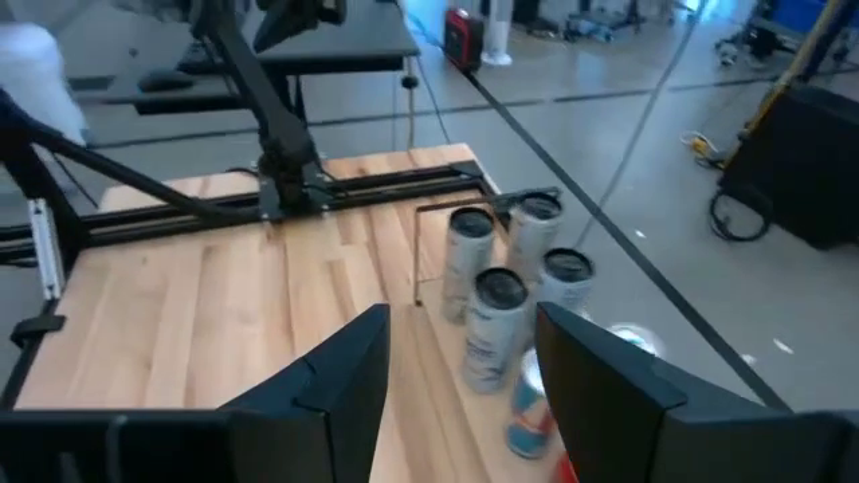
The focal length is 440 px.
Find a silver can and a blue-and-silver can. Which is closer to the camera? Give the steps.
Silver can: at (534, 215), depth ≈ 52.5 cm
Blue-and-silver can: at (529, 428), depth ≈ 42.3 cm
Depths: 42.3 < 52.5
Closer: blue-and-silver can
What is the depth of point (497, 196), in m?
0.829
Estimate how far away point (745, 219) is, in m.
2.190
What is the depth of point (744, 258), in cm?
199.5
